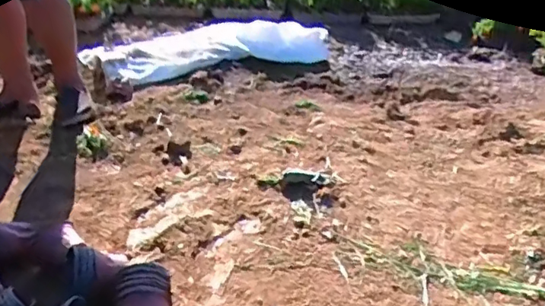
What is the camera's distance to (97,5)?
1.78 m

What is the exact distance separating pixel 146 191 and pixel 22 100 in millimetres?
357

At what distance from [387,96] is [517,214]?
0.66 m

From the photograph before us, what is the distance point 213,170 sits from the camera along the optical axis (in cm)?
130.1

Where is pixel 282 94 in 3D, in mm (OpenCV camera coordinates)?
(31, -187, 1734)

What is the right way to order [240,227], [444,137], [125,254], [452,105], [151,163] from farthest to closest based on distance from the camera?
[452,105] → [444,137] → [151,163] → [240,227] → [125,254]

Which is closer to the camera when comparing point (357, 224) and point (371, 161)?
point (357, 224)

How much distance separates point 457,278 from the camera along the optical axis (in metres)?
1.06

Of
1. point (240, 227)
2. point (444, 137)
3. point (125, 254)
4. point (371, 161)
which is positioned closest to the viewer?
point (125, 254)

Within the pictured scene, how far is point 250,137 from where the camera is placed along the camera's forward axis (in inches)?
57.60

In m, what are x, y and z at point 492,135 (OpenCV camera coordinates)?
(0.637, -0.050, 1.568)

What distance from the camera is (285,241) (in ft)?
3.66

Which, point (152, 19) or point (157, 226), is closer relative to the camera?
point (157, 226)

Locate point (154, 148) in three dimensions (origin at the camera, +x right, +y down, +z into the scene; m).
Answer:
(-0.292, -0.010, 1.343)

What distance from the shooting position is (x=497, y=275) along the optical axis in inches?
42.42

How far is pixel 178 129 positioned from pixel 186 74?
297mm

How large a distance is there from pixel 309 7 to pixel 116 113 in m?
1.23

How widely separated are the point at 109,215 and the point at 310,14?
1.53 m

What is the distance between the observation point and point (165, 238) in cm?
108.0

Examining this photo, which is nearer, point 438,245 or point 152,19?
point 438,245

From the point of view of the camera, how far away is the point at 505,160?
145.5 centimetres

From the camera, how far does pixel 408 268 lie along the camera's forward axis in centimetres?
107.9

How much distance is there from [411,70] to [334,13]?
557mm
